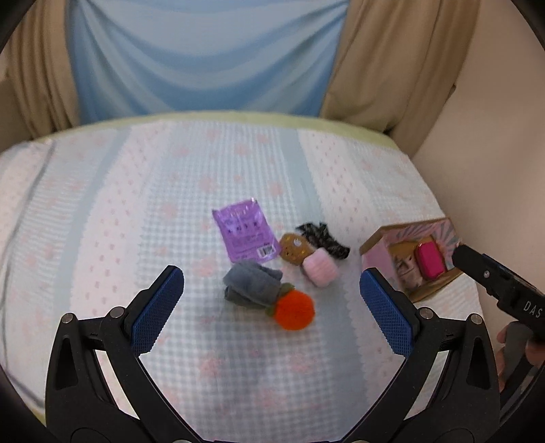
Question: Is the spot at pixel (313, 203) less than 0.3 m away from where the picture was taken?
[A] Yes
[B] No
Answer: B

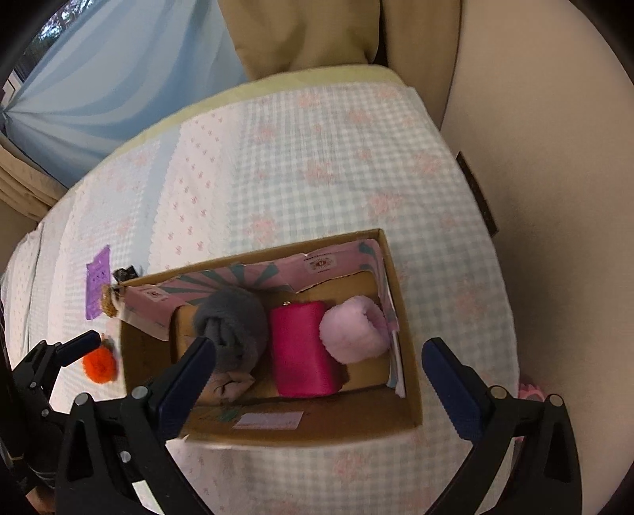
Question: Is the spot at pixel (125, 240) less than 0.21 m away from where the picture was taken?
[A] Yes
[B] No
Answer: B

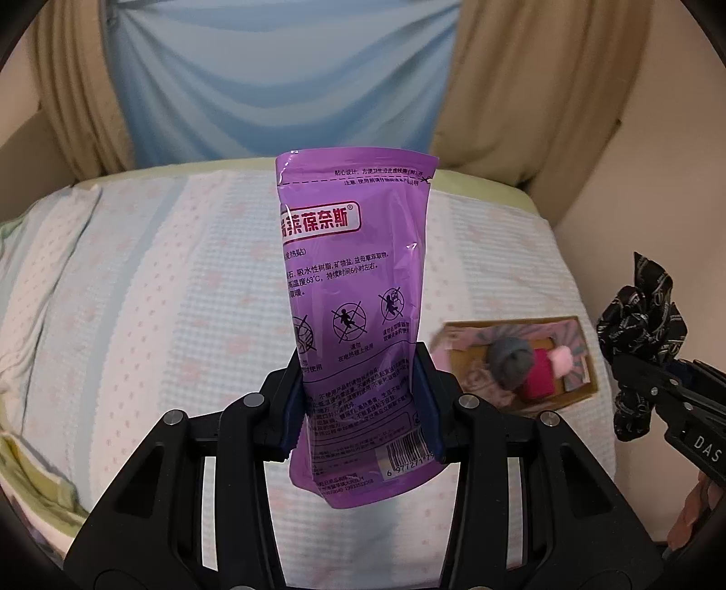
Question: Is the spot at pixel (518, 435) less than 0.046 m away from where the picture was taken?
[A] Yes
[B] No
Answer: B

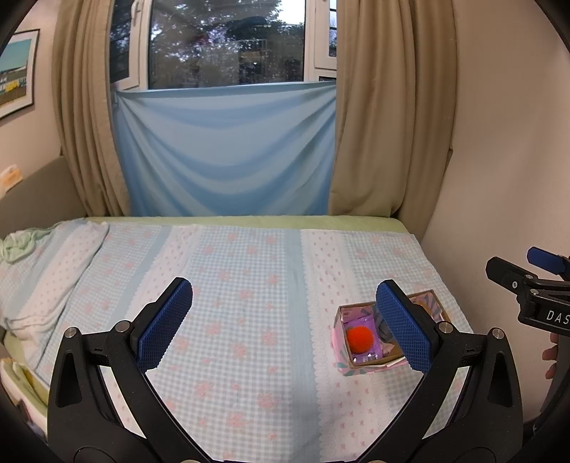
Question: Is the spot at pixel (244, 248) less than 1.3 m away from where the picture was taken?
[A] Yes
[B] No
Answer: A

